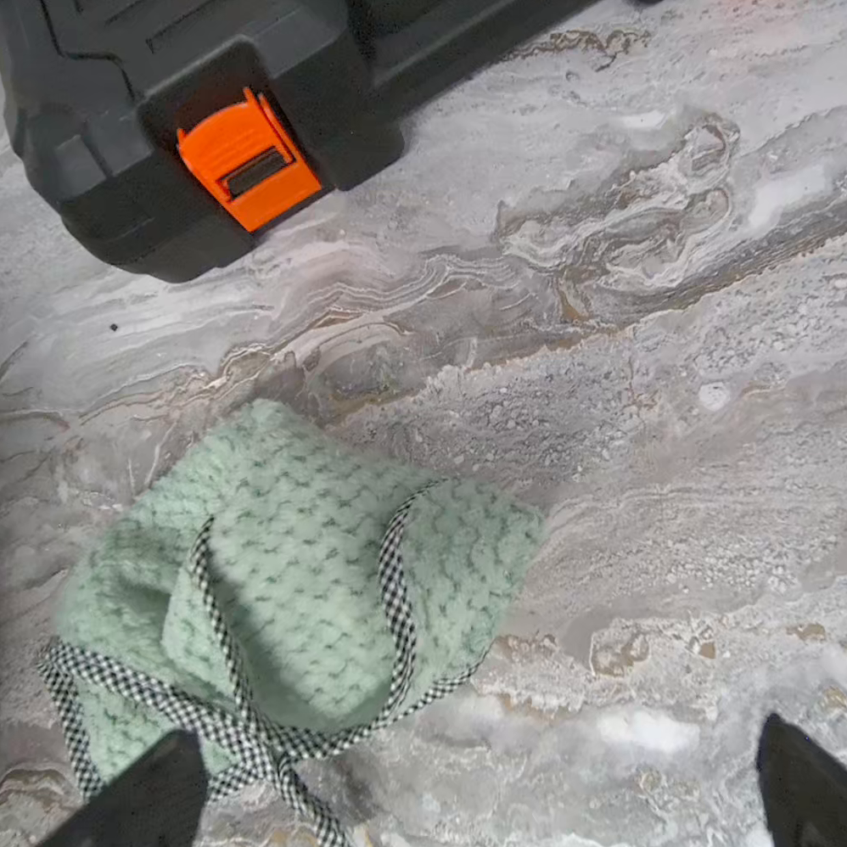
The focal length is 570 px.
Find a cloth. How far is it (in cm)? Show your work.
Pixel: (294, 594)
Edges: (212, 797), (348, 451)
Size in pixels = sqrt((348 - 212)**2 + (797 - 451)**2) = 372 px
True size ~ 13.1 cm
Depth = focal length * true size / size in pixels = 570 * 13.1 / 372 = 20.1 cm
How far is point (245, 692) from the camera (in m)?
0.18
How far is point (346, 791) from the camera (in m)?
0.21
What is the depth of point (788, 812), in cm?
8.7
